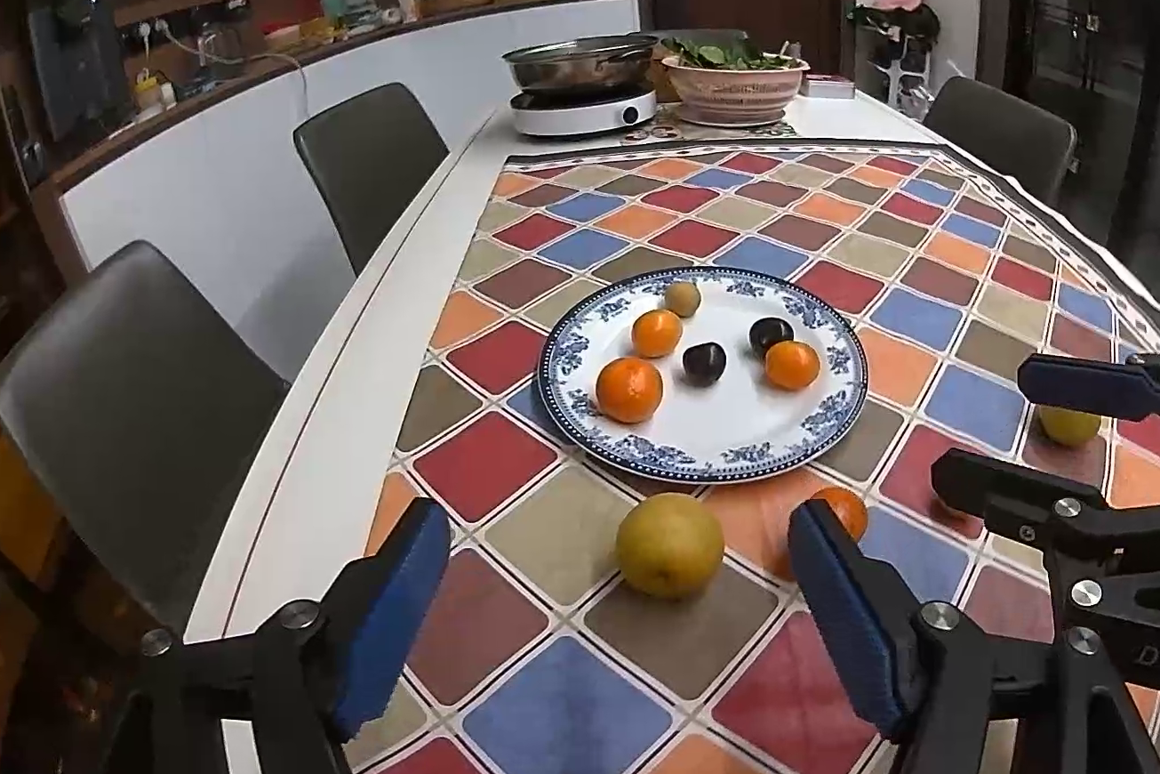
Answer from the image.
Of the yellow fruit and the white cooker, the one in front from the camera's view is the yellow fruit.
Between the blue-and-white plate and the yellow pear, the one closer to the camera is the yellow pear.
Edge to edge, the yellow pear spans 2 in.
